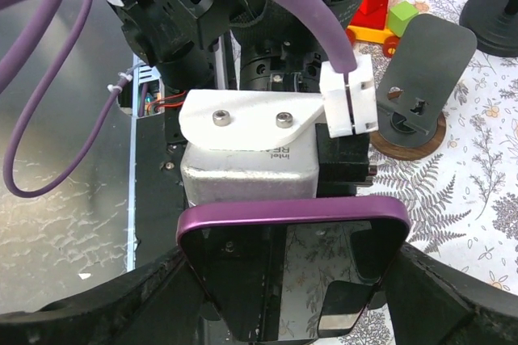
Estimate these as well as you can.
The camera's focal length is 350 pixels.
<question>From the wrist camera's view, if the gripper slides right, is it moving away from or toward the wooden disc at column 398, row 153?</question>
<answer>toward</answer>
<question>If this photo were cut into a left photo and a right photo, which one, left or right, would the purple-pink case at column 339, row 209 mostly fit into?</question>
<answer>right</answer>
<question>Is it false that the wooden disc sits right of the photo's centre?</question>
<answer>no</answer>
